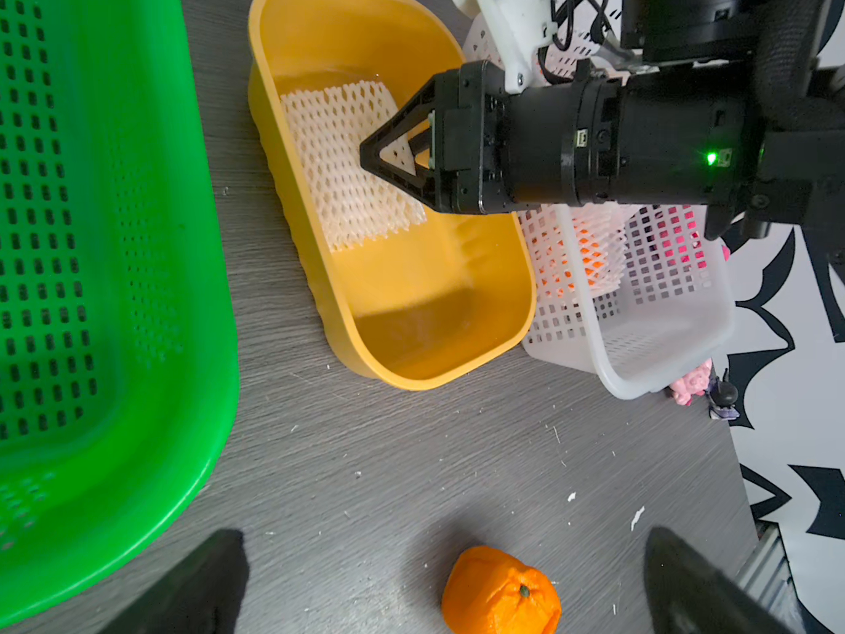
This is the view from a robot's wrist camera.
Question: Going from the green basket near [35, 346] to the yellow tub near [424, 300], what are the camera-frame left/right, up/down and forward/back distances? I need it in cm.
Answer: Right: 18.3 centimetres, then up: 2.7 centimetres, then forward: 13.4 centimetres.

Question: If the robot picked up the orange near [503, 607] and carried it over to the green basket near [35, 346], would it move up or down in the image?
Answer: Up.

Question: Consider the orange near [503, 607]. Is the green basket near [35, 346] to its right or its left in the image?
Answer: Left.

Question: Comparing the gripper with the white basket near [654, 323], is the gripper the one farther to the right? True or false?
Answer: False.

